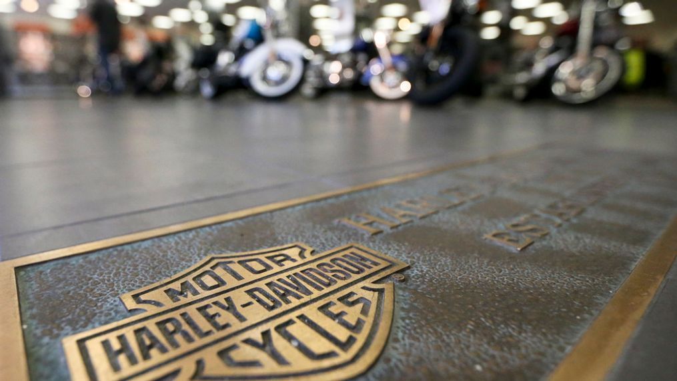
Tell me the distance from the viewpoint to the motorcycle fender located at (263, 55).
4.01 metres
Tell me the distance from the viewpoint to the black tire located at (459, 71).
3.38 metres
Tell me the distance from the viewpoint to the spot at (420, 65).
3.75 metres
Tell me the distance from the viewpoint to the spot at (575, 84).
3.96 metres
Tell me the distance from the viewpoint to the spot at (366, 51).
4.61 metres
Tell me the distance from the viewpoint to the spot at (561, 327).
1.10 metres
